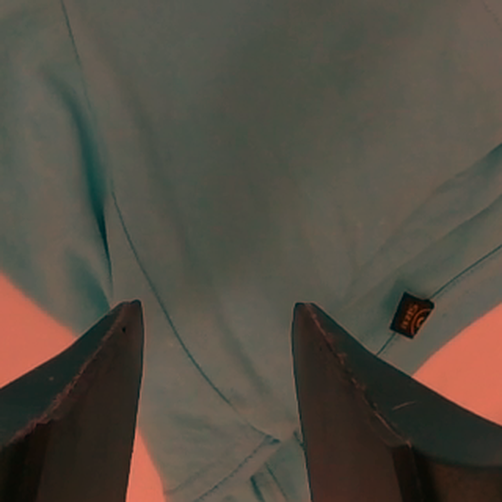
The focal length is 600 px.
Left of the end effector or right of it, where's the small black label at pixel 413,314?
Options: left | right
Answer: right
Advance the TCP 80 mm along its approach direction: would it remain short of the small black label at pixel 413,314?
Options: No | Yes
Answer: No
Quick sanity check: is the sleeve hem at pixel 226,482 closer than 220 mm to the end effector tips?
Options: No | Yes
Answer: Yes
